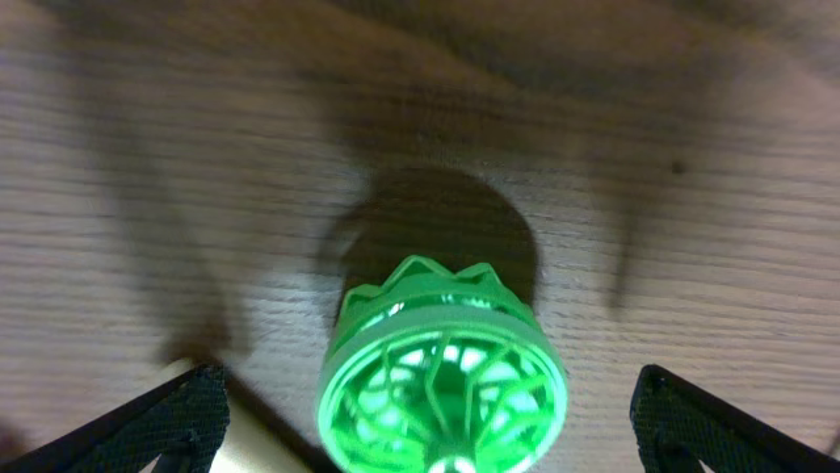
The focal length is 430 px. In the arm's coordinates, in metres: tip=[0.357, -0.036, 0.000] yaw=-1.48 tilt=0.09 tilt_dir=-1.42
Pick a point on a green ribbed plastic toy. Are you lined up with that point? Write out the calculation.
Green ribbed plastic toy: at (441, 396)
Going straight down, the gripper lands at: (418, 388)
Offset right in the image ≈ 0.003 m
Offset up in the image ≈ 0.011 m
Image right, in the arm's axes = (cos(yaw), sin(yaw)) = (cos(-1.48), sin(-1.48)) = (0.091, -0.996)
Image up, in the arm's axes = (-sin(yaw), cos(yaw)) = (0.996, 0.091)
Move = offset right × image right + offset up × image up = 0.003 × (0.091, -0.996) + 0.011 × (0.996, 0.091) = (0.011, -0.002) m
Target = tip + move = (0.357, -0.036) + (0.011, -0.002) = (0.368, -0.038) m
Length of the move = √(0.011² + (-0.002)²) = 0.011 m
Lined up (within 0.02 m)? 0.011 < 0.02, so yes
